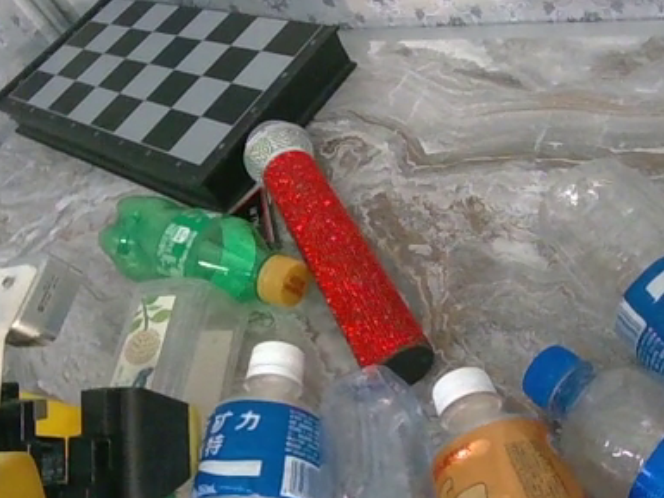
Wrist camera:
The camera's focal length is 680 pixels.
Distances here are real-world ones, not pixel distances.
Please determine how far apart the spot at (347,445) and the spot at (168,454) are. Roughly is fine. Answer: Measured in 3D, the distance from the spot at (347,445) to the spot at (168,454) is 83 mm.
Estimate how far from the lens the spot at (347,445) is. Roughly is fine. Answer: As far as I can tell, the spot at (347,445) is 316 mm from the camera.
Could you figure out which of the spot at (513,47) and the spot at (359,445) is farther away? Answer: Comparing how far the spot at (513,47) and the spot at (359,445) are from the camera, the farther is the spot at (513,47).
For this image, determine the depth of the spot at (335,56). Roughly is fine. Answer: Looking through the camera, the spot at (335,56) is about 550 mm away.
